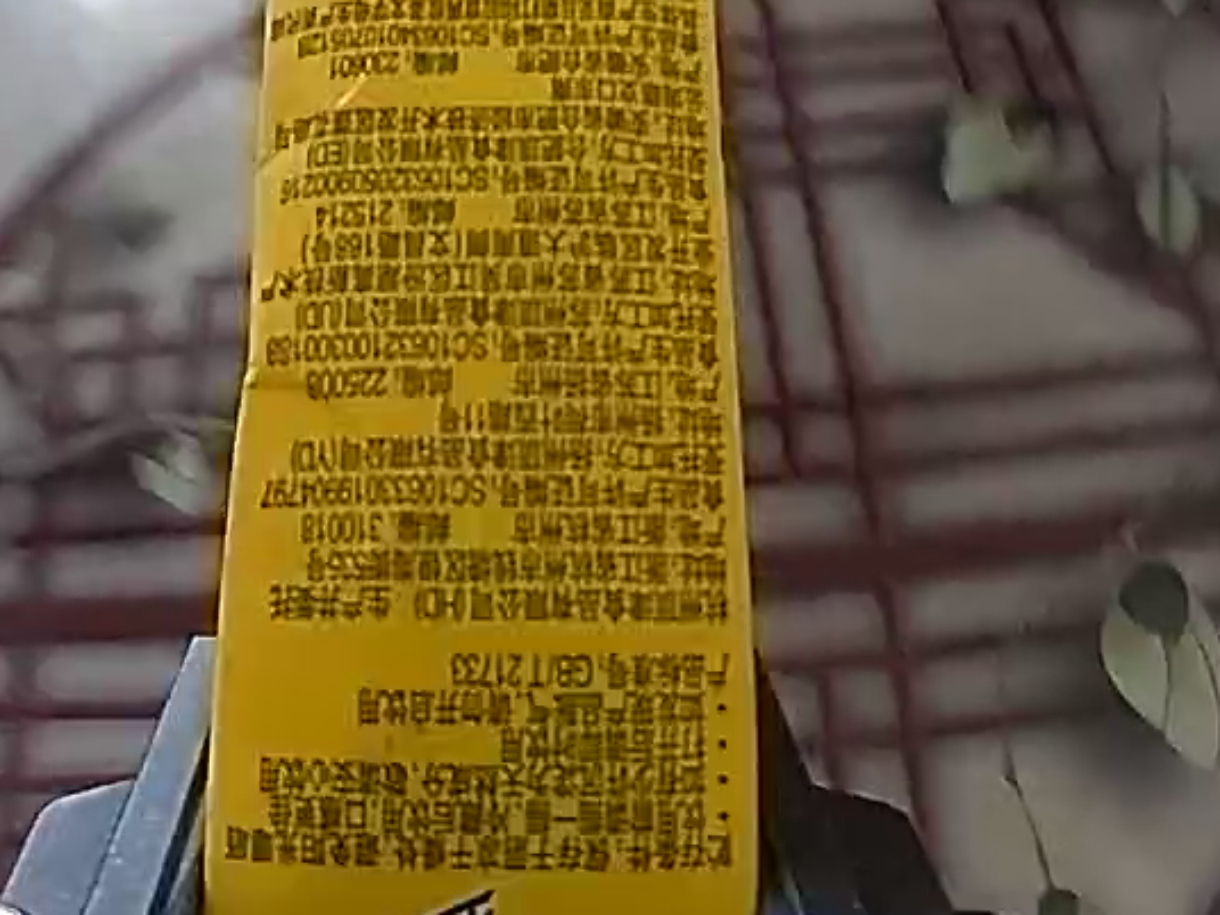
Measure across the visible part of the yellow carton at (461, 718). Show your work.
Physical size ≈ 3.6 cm
Edge pixels: (218, 715), (755, 723)
Apparent size = √((755 − 218)² + (723 − 715)²) = 537 px
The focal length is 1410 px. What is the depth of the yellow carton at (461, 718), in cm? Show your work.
Depth = focal length × physical size / apparent size = 1410 × 3.6 / 537 = 9.5 cm
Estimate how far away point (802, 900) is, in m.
0.083
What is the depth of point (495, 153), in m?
0.107
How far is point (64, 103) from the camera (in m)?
0.390
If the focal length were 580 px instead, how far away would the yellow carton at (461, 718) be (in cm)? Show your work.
Depth = focal length × physical size / apparent size = 580 × 3.6 / 537 = 3.9 cm
